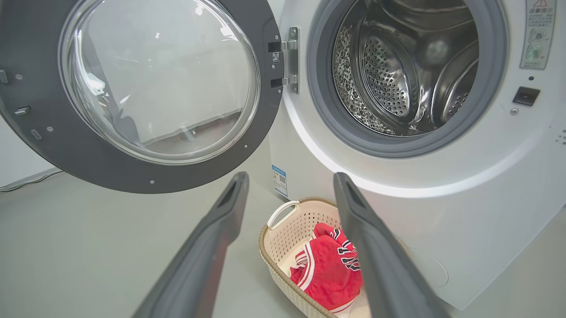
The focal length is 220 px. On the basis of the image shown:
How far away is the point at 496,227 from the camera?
1.023ft

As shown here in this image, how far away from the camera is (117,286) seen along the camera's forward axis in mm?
508

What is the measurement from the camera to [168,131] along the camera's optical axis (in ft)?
1.112

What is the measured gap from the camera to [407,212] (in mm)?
410

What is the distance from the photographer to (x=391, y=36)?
61.3 centimetres

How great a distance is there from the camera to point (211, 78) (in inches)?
13.94

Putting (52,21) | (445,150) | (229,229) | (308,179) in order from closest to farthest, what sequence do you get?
(229,229), (52,21), (445,150), (308,179)

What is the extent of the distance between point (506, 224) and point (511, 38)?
0.251m

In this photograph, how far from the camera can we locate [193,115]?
35.5 centimetres

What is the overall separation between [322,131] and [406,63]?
1.187 ft

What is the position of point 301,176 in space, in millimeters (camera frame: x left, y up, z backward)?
(-57, -50, -598)

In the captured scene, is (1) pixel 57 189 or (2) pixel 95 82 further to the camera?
(1) pixel 57 189

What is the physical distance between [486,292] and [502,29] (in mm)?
561

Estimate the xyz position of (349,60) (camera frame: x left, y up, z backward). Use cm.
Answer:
(-22.0, 31.3, -68.9)

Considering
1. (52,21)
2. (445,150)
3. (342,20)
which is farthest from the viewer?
(342,20)

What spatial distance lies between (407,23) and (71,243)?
1.138 m

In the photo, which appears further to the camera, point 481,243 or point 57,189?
point 57,189

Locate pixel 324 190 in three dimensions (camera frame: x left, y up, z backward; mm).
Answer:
(-111, -82, -555)

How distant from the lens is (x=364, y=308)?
0.434m

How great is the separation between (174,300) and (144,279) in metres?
0.623

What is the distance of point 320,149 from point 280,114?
0.441 feet

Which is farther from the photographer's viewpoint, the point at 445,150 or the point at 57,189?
the point at 57,189

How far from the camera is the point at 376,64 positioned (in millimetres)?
674
